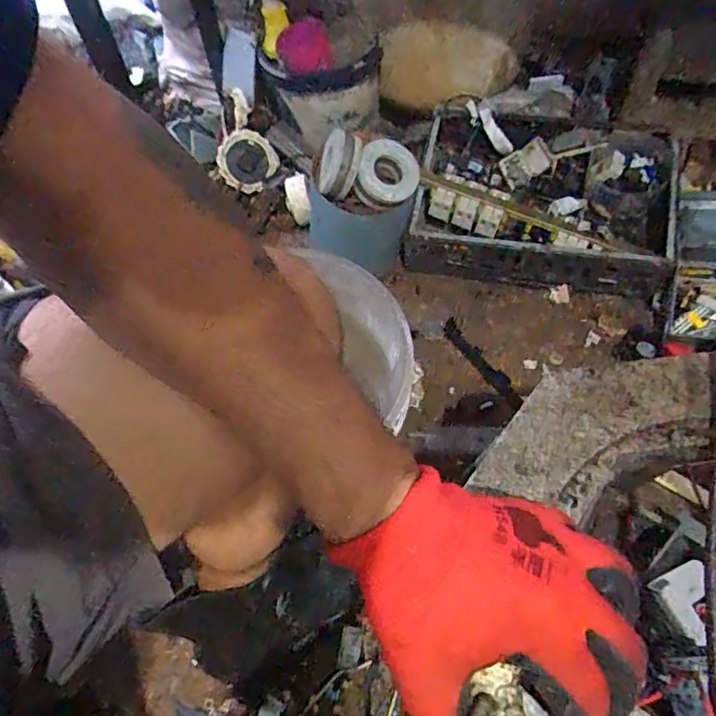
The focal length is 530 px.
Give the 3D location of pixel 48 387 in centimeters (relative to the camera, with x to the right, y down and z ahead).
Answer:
(-16.9, 1.6, 28.8)

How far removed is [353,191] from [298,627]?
1.988ft

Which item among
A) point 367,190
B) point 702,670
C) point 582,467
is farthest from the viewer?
point 367,190

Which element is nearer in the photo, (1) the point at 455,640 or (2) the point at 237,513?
(1) the point at 455,640

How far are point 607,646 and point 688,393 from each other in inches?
9.47

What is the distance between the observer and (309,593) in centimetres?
63.4

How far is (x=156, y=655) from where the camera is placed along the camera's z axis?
639 mm

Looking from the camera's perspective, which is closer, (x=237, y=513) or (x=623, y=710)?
(x=623, y=710)

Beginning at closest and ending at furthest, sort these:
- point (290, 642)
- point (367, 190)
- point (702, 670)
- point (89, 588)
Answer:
point (89, 588)
point (702, 670)
point (290, 642)
point (367, 190)

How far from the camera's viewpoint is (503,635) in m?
0.209

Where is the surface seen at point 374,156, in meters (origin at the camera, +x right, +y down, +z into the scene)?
(0.025, -0.302, 0.800)

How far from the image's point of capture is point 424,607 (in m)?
0.220

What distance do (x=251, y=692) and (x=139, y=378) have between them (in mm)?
482

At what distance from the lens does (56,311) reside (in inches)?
12.00

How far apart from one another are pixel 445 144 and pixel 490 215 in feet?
0.753

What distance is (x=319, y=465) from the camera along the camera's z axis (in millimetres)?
231

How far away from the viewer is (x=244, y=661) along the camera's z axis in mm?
620

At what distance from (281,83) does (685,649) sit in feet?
3.358

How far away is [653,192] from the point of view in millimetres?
922

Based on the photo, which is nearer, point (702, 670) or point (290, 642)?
point (702, 670)

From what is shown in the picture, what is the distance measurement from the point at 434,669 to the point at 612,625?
8.0cm

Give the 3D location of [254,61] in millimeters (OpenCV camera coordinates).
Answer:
(-189, -543, 981)

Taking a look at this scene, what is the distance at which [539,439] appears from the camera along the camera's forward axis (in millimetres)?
377
